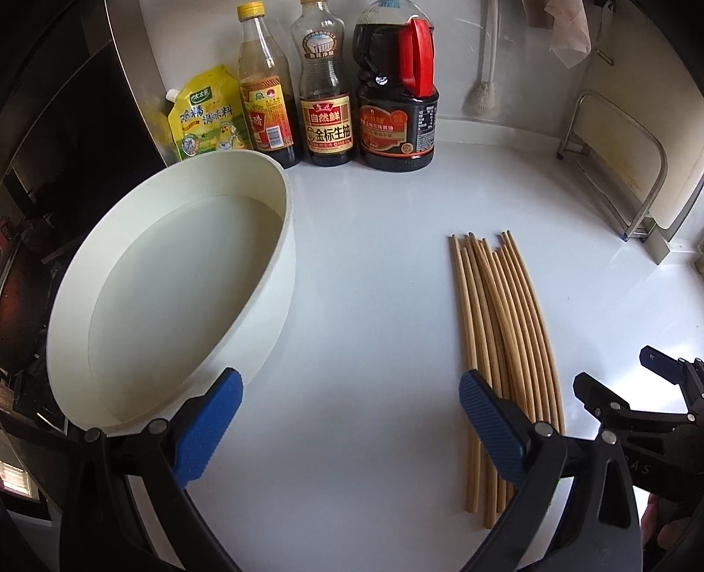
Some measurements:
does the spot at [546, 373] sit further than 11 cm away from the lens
Yes.
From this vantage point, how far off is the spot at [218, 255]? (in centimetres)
23.0
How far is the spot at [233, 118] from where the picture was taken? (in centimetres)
30.0
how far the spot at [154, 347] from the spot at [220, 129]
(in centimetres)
31.5
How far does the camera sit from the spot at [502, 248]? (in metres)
0.236
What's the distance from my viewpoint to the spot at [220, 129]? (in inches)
12.1
